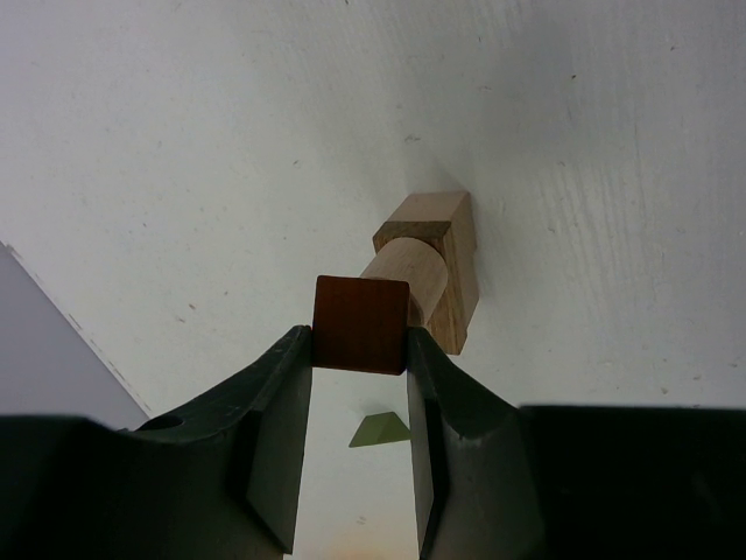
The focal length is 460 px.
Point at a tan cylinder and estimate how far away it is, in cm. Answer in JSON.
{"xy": [405, 259], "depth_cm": 16.2}
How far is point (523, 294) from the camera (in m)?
0.221
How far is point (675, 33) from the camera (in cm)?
14.3
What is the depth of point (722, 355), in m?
0.198
